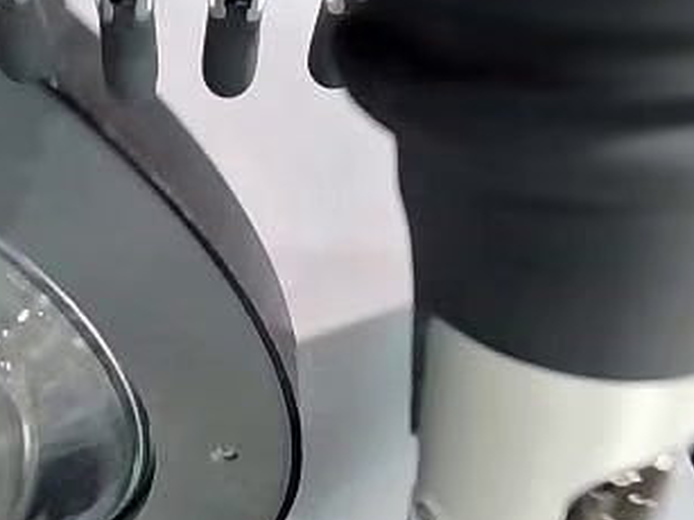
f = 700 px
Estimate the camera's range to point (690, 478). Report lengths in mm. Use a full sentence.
Looking through the camera, point (690, 478) is about 308 millimetres away.
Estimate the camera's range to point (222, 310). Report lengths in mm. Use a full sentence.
Looking through the camera, point (222, 310) is about 199 millimetres away.
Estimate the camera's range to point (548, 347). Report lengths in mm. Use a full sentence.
Looking through the camera, point (548, 347) is about 71 millimetres away.
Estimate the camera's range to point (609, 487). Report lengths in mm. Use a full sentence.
Looking through the camera, point (609, 487) is about 81 millimetres away.
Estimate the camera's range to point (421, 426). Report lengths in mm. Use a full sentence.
Looking through the camera, point (421, 426) is about 91 millimetres away.
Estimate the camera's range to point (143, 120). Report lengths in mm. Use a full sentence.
Looking through the camera, point (143, 120) is about 165 millimetres away.
